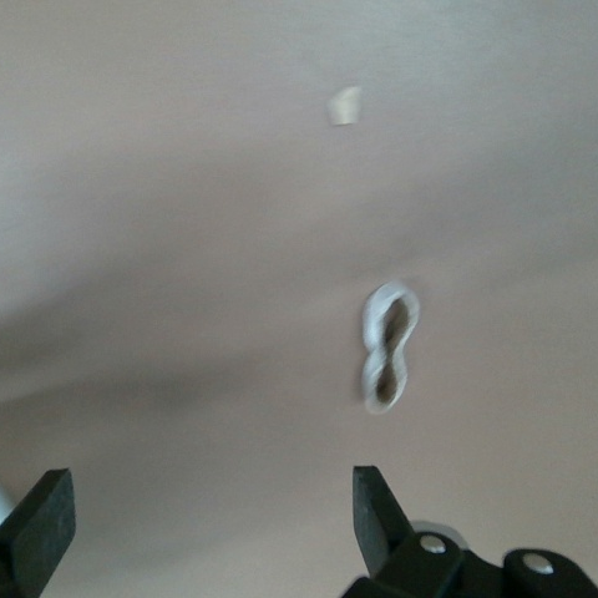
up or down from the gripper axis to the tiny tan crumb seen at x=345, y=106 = up
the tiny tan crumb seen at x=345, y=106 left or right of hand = right
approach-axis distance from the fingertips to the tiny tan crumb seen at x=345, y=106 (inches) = 3
